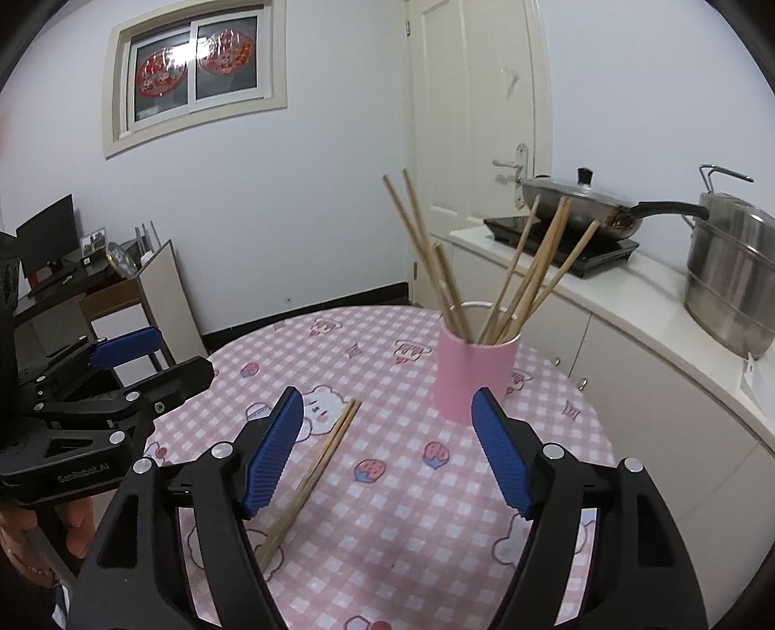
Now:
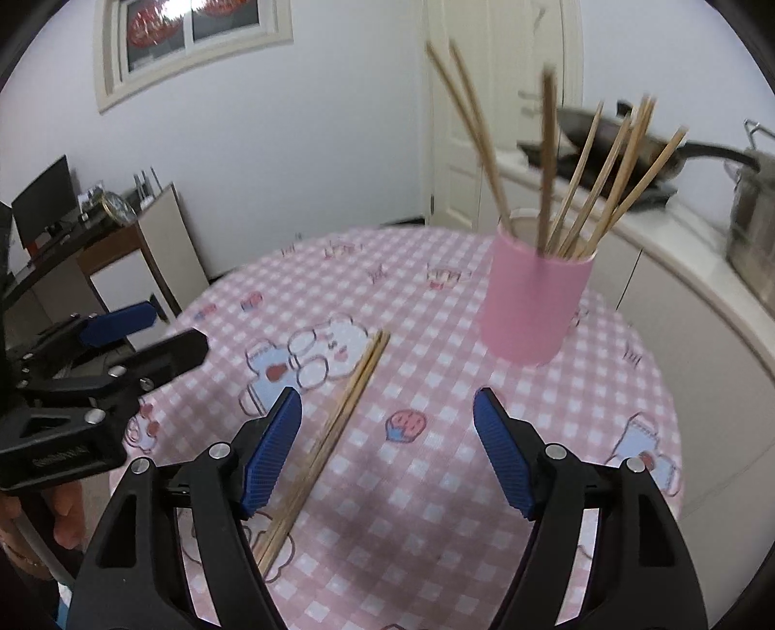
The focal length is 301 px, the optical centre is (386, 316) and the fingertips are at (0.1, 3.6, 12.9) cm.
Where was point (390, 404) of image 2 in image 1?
[358, 454]
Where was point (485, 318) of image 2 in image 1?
[437, 388]
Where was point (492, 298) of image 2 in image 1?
[442, 373]
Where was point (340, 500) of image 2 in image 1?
[319, 522]
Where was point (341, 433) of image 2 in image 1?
[321, 475]
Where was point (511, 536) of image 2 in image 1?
[451, 553]
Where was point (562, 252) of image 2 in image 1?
[496, 334]
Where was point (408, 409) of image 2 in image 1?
[372, 458]
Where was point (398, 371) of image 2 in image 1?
[366, 430]
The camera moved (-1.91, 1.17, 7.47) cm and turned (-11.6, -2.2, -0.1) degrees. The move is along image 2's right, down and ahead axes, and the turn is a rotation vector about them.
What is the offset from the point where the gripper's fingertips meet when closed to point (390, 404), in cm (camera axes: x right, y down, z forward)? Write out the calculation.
Match in image 1: (358, 454)
Lens distortion: too large to triangulate
Estimated depth ≈ 22.2 cm
Right of the camera ≈ 0.3 cm
Down from the camera ≈ 6.7 cm
Offset = (right, down, depth) − fingertips = (0.3, 6.7, 22.2) − (0.1, 3.6, 12.9) = (0.2, 3.1, 9.3) cm
If I closed now, would that point be between the fingertips? no
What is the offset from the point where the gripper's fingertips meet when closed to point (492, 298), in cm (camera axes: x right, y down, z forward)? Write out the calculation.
Match in image 1: (442, 373)
Lens distortion: too large to triangulate
Estimated depth ≈ 23.1 cm
Right of the camera ≈ 8.6 cm
Down from the camera ≈ -1.4 cm
Offset = (right, down, depth) − fingertips = (8.6, -1.4, 23.1) − (0.1, 3.6, 12.9) = (8.5, -5.0, 10.2) cm
If I closed now, would that point be between the fingertips? no
